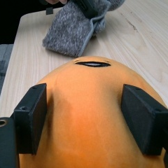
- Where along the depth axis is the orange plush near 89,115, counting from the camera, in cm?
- 8.5 cm.
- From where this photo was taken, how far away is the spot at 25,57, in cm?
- 29.0 cm.
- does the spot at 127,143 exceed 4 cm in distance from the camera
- Yes.
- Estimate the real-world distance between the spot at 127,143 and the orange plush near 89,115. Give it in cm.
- 2.4 cm.
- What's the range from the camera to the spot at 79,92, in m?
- 0.095 m.
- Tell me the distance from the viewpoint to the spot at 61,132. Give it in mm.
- 83 mm.
